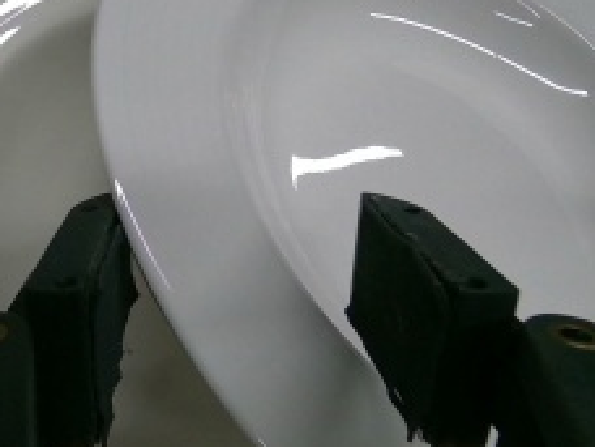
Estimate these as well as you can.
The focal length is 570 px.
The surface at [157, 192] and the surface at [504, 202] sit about 12.8 cm from each other.
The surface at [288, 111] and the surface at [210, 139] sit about 6.4 cm from each other.
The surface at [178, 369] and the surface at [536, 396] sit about 8.7 cm from each other.
